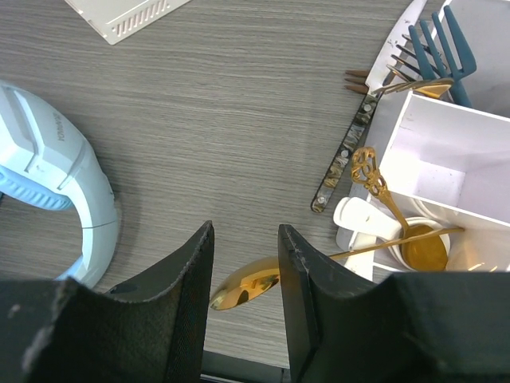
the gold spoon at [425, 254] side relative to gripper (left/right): right
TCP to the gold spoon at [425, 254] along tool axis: 34mm
